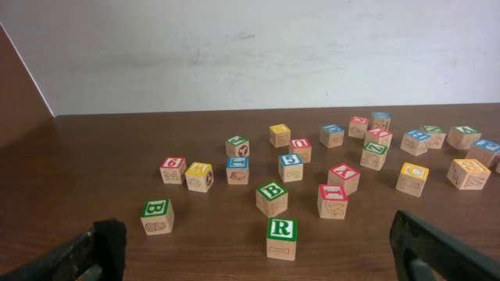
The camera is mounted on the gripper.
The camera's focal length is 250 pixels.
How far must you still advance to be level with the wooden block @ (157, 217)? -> approximately 15cm
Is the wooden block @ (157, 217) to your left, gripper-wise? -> yes
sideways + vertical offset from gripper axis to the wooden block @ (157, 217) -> 11cm left and 14cm down
